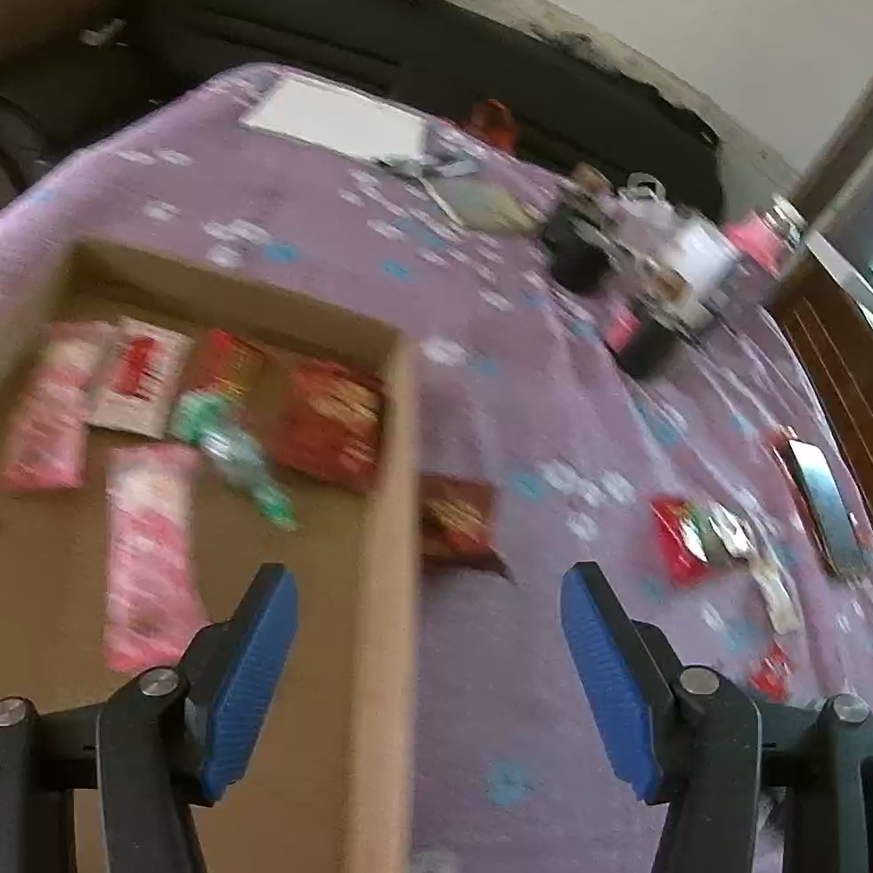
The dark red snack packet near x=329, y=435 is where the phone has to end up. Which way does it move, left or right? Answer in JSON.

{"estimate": "left"}

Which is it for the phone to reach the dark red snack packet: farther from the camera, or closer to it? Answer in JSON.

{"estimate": "closer"}

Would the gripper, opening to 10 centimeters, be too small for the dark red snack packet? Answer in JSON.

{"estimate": false}

